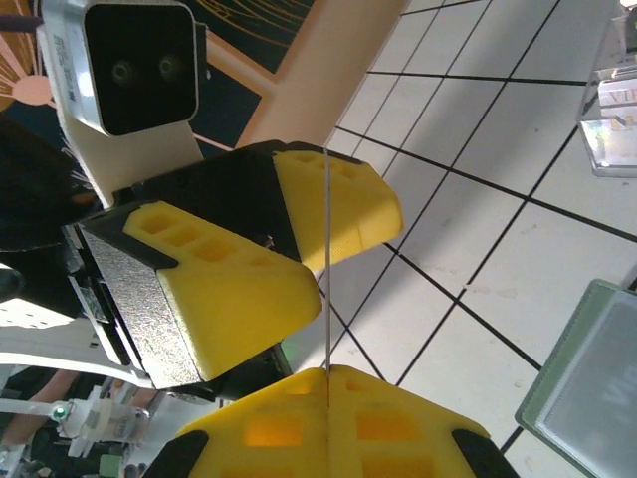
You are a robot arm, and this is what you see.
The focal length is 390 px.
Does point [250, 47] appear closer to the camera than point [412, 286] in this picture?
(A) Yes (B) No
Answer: (B)
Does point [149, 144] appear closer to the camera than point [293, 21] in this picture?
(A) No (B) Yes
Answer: (B)
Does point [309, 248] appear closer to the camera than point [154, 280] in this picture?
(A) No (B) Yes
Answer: (A)
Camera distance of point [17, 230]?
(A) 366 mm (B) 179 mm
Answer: (B)
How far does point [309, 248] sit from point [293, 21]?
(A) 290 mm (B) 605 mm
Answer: (B)
